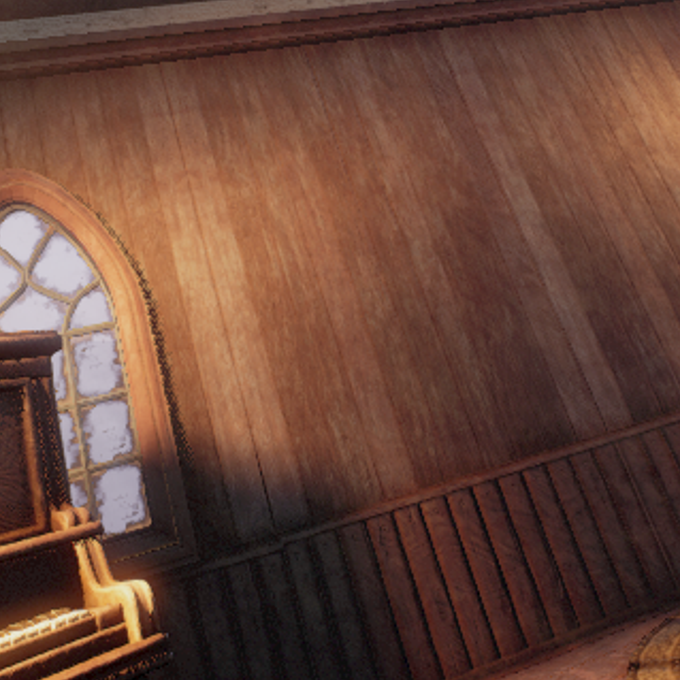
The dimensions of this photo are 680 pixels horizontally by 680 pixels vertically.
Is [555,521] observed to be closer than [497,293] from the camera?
Yes

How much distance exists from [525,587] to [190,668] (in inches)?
67.4

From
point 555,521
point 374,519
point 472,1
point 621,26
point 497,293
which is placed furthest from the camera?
point 621,26

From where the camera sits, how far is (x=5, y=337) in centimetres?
245

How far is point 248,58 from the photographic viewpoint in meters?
4.25

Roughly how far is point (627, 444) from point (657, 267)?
1216 mm

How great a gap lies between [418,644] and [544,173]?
2917mm

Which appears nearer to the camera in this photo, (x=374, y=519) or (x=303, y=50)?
(x=374, y=519)

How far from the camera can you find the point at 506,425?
4104 mm

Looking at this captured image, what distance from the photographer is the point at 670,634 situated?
3561 millimetres

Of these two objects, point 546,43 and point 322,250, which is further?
point 546,43

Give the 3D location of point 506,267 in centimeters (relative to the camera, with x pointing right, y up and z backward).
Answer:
(102, 48, -436)

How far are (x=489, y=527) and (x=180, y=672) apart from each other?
1.68 meters

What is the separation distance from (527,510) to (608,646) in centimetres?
66

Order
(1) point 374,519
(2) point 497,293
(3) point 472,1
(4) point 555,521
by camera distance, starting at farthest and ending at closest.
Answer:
(3) point 472,1 → (2) point 497,293 → (4) point 555,521 → (1) point 374,519

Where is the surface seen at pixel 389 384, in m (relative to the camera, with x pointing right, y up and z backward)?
(0.26, -0.22, -3.97)

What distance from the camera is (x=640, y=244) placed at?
467 centimetres

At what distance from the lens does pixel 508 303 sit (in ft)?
14.1

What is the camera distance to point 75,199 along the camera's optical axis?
3646 mm

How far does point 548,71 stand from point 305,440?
126 inches

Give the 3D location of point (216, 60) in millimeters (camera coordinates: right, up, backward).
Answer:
(-812, 1837, -4186)

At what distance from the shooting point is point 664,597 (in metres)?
4.06

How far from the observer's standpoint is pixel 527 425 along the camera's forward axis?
13.6 ft
